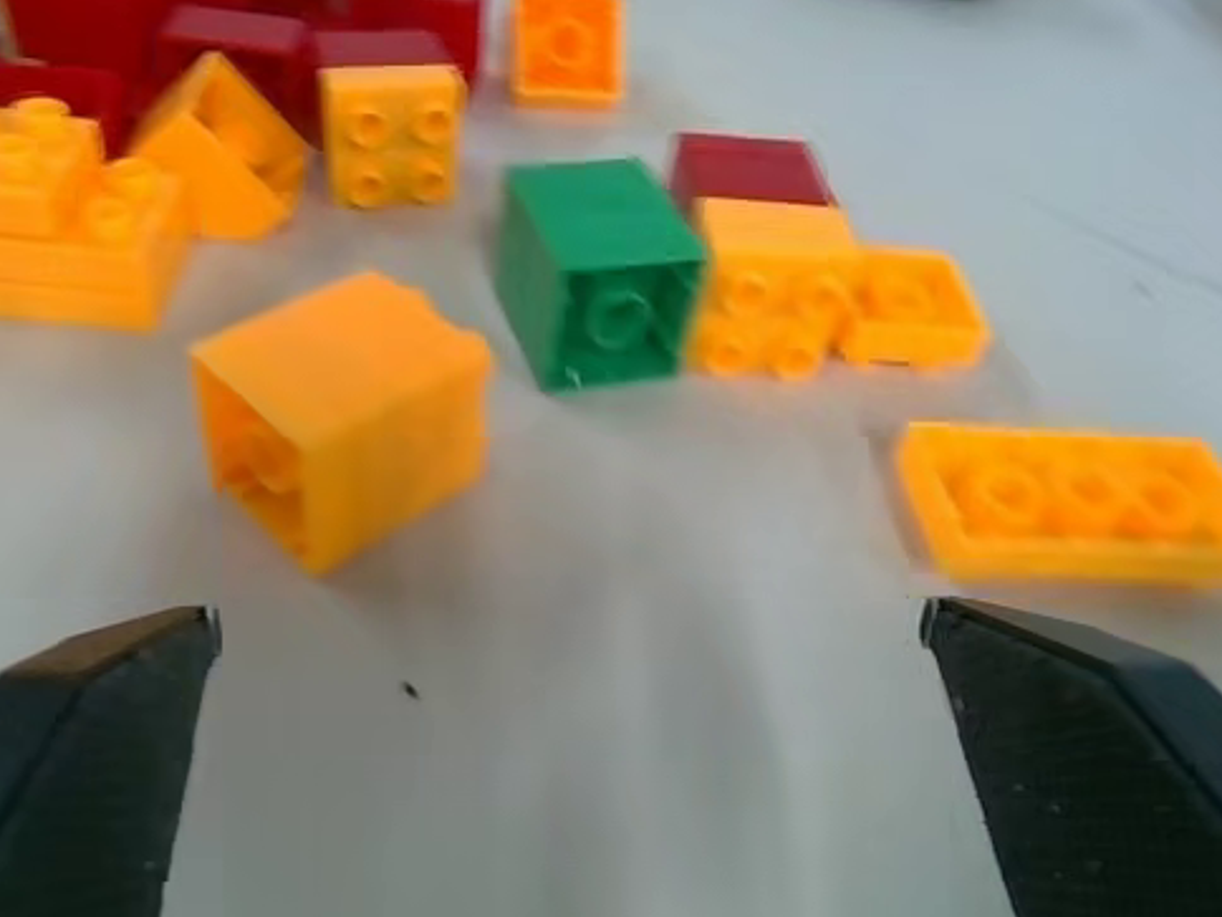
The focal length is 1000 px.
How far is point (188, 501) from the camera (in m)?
0.181
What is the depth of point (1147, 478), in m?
0.195
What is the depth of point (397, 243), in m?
0.242
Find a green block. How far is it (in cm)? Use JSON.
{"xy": [599, 256], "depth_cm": 19.1}
